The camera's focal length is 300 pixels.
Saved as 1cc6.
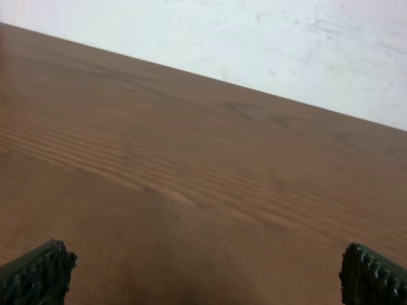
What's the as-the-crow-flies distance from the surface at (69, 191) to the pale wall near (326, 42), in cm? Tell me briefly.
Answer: My estimate is 47.8cm.
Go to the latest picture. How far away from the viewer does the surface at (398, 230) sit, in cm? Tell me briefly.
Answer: It's about 35.0cm away.
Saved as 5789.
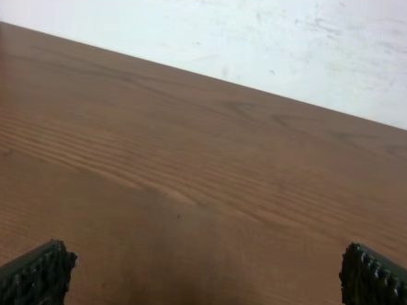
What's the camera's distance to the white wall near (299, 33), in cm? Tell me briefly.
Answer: About 52.4cm from the camera.
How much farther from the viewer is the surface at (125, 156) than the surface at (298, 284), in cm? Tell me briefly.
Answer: Roughly 9.0cm farther from the camera.
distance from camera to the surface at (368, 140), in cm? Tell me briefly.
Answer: About 51.8cm from the camera.
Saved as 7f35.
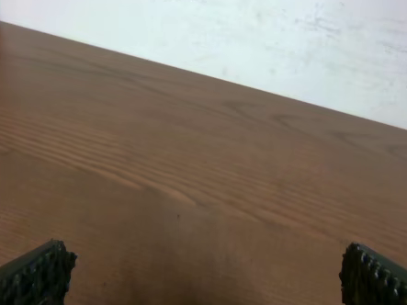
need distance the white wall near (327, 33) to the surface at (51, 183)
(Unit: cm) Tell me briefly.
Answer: roughly 48.8cm
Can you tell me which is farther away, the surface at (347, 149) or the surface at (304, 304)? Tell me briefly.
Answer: The surface at (347, 149) is the farther one.
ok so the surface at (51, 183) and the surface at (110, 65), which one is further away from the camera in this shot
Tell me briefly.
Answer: The surface at (110, 65), it's more distant.
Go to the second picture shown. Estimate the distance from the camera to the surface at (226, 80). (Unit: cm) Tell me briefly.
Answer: Somewhere near 59.6cm.
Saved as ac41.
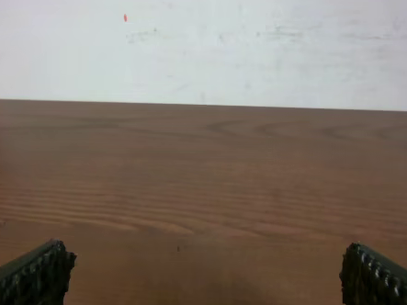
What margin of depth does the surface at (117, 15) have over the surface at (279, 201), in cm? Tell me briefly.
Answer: It's 17.9cm farther away.
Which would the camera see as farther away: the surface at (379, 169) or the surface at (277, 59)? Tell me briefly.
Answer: The surface at (277, 59) is further.
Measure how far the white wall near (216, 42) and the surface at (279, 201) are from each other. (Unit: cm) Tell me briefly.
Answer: Around 32.9cm, point to point.
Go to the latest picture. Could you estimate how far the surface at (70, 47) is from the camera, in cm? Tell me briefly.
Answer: Its depth is about 57.4cm.
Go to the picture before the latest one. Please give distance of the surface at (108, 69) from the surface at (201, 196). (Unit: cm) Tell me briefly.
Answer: About 33.1cm, straight-line.
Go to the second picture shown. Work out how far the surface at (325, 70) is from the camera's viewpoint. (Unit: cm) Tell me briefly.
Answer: The depth is 54.8cm.
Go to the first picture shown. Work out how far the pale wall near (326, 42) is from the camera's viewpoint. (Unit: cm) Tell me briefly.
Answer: The depth is 52.2cm.
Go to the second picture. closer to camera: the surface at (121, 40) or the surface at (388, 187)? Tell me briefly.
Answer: That's the surface at (388, 187).
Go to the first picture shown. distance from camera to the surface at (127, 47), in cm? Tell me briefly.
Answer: About 59.7cm.
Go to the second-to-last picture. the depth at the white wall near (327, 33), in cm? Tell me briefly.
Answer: Its depth is about 51.4cm.
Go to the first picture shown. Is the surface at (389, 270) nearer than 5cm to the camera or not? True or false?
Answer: false
